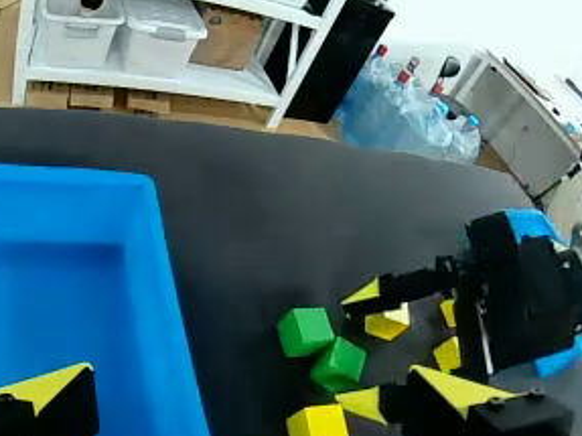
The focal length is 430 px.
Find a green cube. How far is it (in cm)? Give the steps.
Location: (303, 329)
Endpoints: (281, 337), (330, 324)
Size in pixels = sqrt((330 - 281)^2 + (337 - 324)^2) = 51 px
Actual size: about 3.9 cm
Distance = focal length * actual size / size in pixels = 430 * 3.9 / 51 = 32.9 cm
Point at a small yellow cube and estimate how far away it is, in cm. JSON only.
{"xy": [447, 357], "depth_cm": 36.8}
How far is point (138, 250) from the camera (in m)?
0.28
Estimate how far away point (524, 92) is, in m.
2.21
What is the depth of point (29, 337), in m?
0.25
